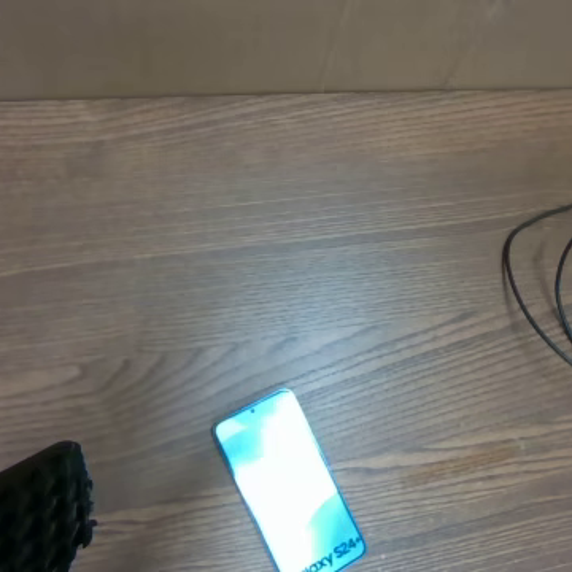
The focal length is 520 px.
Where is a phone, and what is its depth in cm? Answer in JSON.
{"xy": [270, 452], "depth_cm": 44.6}
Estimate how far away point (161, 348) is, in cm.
45.5
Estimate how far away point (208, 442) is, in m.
0.44
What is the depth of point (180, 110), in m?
0.51
